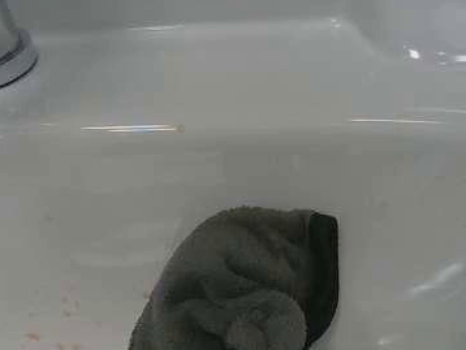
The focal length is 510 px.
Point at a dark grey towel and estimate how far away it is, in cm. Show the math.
Location: (245, 290)
Endpoints: (151, 294), (334, 309)
Size in pixels = √((334 − 151)² + (309 − 294)²) = 184 px
Real size ≈ 7.6 cm
Distance = focal length × real size ÷ size in pixels = 510 × 7.6 ÷ 184 = 21.1 cm
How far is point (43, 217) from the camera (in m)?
0.211
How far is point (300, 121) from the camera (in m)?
0.191
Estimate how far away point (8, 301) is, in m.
0.234
